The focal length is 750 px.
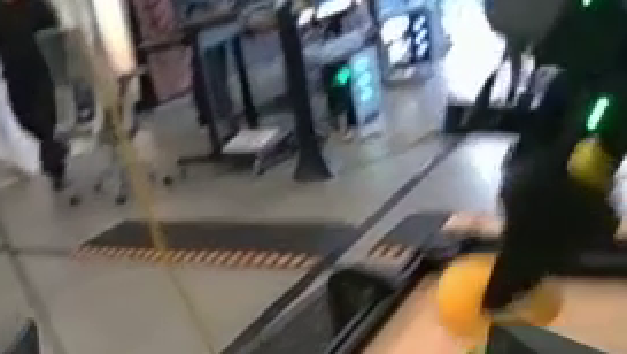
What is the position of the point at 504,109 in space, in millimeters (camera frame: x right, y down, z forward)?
(112, -40, 472)

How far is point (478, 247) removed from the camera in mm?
841

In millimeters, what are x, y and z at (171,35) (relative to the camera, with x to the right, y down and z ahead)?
(-931, -907, 4795)

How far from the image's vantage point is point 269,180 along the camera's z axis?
14.634ft

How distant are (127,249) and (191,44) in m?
1.59

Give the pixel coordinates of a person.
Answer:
(24, 54)

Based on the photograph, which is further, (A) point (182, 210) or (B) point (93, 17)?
(B) point (93, 17)

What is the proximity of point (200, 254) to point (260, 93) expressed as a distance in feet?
6.38

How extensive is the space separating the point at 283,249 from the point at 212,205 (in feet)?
3.12

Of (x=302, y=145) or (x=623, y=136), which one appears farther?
(x=302, y=145)

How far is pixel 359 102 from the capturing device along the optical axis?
5.02 metres

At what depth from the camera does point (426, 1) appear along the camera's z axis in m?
5.21

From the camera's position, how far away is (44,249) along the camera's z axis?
13.185ft

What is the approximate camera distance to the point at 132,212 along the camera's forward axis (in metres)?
4.34

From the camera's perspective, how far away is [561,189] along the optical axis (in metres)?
0.42

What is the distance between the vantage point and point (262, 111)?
5.24 m

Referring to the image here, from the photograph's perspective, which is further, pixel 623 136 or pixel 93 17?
pixel 93 17

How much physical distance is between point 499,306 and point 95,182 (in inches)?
195.69
